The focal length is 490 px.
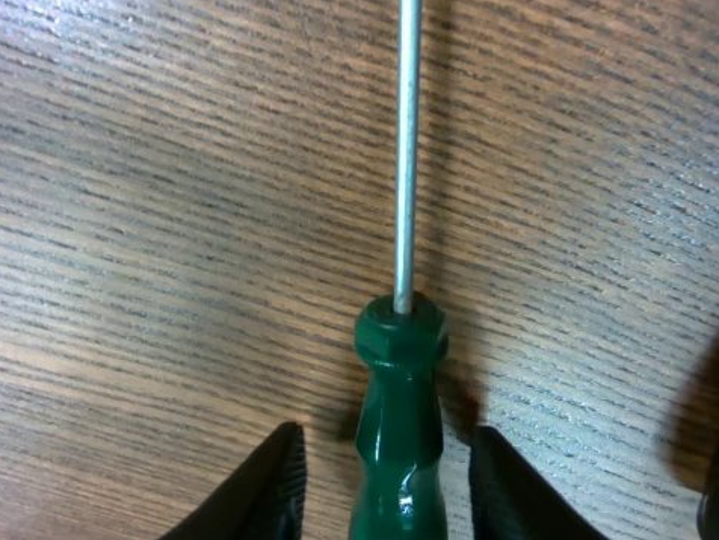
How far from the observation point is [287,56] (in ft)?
0.24

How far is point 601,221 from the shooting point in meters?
0.08

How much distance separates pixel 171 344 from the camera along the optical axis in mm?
97

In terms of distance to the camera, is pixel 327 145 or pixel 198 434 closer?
pixel 327 145

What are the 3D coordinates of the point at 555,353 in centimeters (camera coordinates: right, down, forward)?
(3.7, 1.6, 9.0)

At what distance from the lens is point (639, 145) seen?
74 mm

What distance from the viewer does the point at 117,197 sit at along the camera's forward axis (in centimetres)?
8.6

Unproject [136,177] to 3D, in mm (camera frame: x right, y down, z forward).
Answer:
(-37, -15, 84)

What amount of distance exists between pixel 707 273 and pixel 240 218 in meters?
0.08

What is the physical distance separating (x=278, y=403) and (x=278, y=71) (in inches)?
2.47

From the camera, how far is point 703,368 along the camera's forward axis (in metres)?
0.09

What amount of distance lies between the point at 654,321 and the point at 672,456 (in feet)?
0.11

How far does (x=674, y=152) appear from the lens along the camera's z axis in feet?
0.24

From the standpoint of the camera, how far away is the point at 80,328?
98mm

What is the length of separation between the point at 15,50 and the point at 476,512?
0.11 metres

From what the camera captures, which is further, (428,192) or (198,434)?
(198,434)

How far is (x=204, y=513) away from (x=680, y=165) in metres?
0.09

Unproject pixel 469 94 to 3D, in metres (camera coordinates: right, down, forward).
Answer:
(0.017, -0.027, 0.073)

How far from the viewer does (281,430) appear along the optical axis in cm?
8.8
